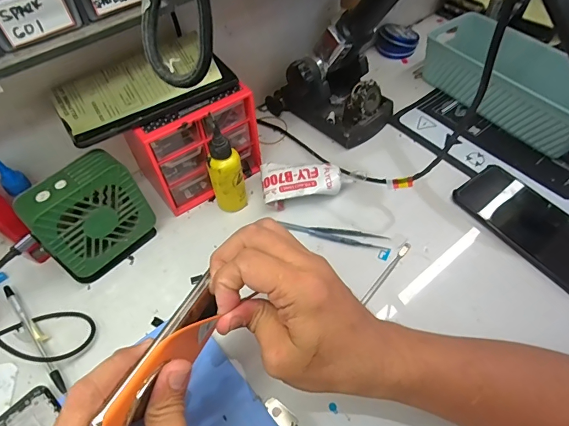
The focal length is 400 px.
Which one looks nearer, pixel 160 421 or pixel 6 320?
pixel 160 421

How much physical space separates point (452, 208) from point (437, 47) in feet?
0.818

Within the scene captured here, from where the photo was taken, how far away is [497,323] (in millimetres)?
383

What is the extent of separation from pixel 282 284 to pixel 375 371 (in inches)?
3.27

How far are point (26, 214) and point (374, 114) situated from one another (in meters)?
0.406

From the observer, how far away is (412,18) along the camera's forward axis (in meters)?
0.702

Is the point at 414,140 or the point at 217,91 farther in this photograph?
the point at 414,140

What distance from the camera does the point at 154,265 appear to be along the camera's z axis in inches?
17.39

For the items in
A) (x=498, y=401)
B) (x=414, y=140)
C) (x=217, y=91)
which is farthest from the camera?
(x=414, y=140)

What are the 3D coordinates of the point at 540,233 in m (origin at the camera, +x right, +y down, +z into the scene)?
(0.279, 0.022, 0.430)

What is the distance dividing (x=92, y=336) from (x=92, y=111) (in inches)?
8.40

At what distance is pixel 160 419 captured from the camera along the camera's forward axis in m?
0.239

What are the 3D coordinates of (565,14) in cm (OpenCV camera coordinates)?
(17.7, -12.5, 24.8)

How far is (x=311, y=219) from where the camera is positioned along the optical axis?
46.3cm

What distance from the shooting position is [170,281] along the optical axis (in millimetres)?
428

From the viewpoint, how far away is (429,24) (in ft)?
2.409

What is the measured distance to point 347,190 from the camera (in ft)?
1.586

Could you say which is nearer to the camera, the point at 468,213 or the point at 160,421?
the point at 160,421

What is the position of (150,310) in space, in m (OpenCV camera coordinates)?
(-0.133, 0.097, 0.407)

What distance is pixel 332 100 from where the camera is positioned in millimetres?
574

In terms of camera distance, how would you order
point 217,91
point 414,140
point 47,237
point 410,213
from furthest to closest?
point 414,140 → point 410,213 → point 217,91 → point 47,237

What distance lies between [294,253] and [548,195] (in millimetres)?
353

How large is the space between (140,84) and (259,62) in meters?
0.190
